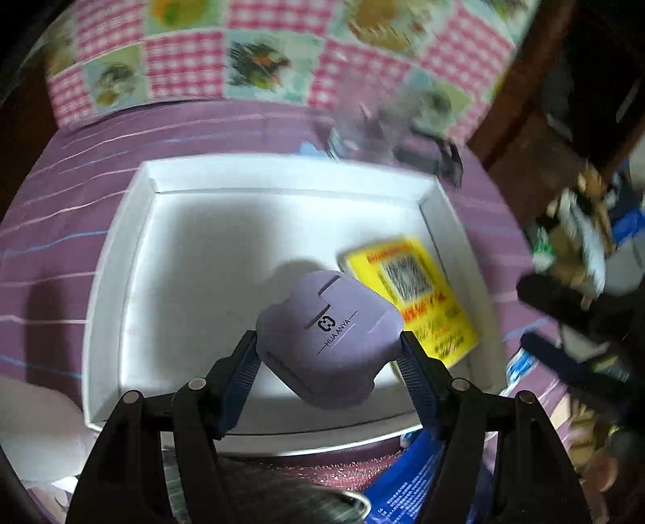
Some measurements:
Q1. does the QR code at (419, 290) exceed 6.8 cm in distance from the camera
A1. yep

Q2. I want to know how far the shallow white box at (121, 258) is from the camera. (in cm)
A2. about 13.0 cm

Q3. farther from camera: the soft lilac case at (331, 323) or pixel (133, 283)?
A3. pixel (133, 283)

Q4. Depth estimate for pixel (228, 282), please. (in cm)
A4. about 16.3 cm

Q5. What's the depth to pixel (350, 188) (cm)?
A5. about 22.0 cm

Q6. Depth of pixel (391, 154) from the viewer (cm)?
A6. about 24.2 cm

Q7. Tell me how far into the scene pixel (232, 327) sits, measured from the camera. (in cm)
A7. about 15.0 cm

